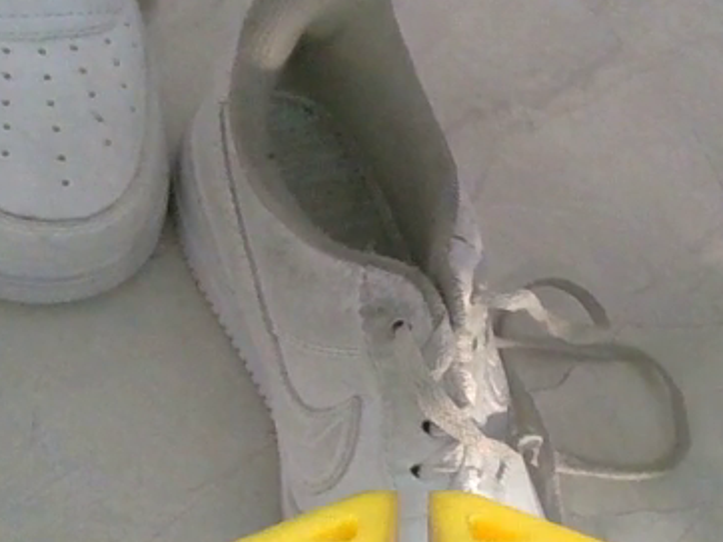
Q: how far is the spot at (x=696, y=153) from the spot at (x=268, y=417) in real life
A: 28.0 cm
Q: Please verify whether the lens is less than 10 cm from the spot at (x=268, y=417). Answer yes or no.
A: no
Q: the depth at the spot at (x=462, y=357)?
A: 20.9 cm
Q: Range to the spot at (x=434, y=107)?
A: 36.4 cm
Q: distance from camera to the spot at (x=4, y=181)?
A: 23.2 cm
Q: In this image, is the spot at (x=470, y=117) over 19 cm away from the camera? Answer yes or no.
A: yes
